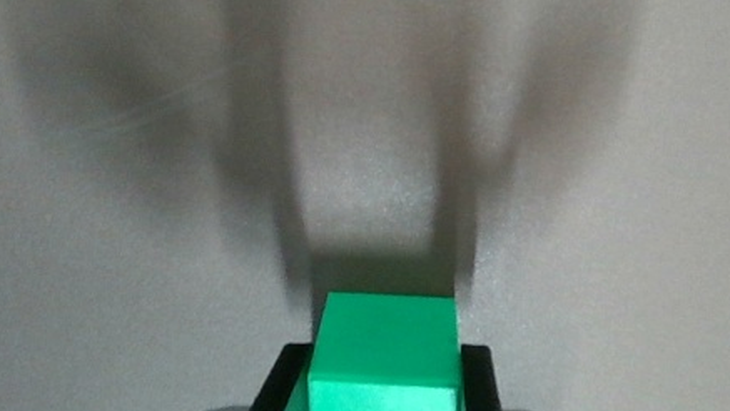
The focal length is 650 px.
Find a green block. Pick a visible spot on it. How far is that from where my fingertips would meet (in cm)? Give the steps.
Where the fingertips would meet: pixel (385, 410), depth: about 16.4 cm
Green block: pixel (385, 368), depth: about 14.3 cm
Ahead = object depth - fingertip depth = 14.3 - 16.4 = -2.1 cm
Right of the fingertips: about 0.1 cm
Down from the fingertips: about -1.7 cm
Straight-line distance = sqrt(ahead^2 + right^2 + down^2) = sqrt((-2.1)^2 + 0.1^2 + (-1.7)^2) = 2.7 cm
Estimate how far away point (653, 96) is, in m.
0.156
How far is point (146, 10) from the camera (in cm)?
14.6
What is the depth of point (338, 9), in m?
0.147
